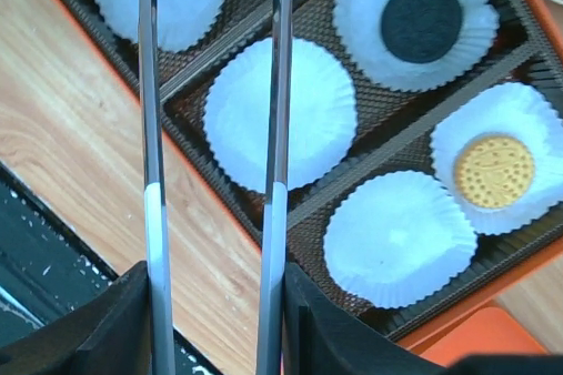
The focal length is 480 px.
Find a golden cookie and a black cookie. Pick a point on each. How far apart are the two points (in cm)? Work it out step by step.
Golden cookie: pixel (495, 168), depth ≈ 30.6 cm
Black cookie: pixel (423, 12), depth ≈ 28.2 cm
Gap in the image plane ≈ 10.6 cm
Depth gap = 30.6 - 28.2 = 2.4 cm
Straight-line distance = √(gap in the image plane² + depth gap²) = √(10.6² + 2.4²) = 10.9 cm
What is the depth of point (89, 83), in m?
0.317
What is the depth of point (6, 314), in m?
0.358
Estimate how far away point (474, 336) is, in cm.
34.8
